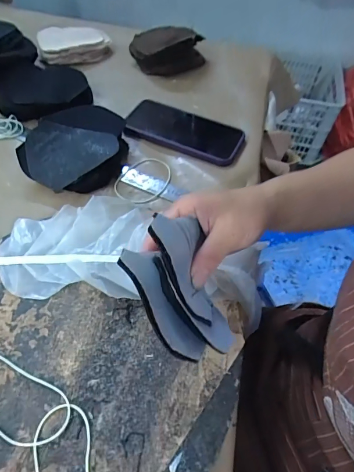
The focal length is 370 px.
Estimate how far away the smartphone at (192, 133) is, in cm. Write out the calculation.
Edge pixels: (129, 114), (241, 151)
Physical size parallel to the image plane ≈ 17.2 cm
Apparent size = √((241 − 129)² + (151 − 114)²) = 118 px
Distance from the camera = focal length × physical size / apparent size = 370 × 17.2 / 118 = 53.9 cm
